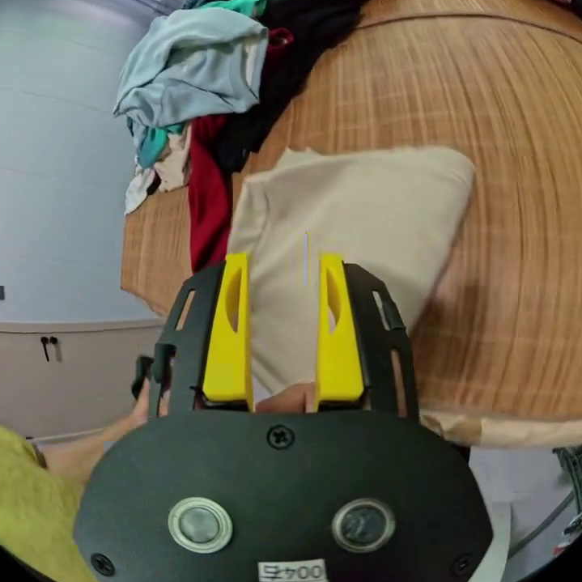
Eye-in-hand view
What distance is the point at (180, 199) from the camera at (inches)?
28.8 inches
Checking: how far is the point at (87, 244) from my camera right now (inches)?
52.9 inches
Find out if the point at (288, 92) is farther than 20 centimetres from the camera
Yes
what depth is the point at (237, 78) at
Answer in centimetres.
36.7 centimetres
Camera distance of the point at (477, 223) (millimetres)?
250 millimetres
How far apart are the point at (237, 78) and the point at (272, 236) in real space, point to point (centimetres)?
39.7 centimetres
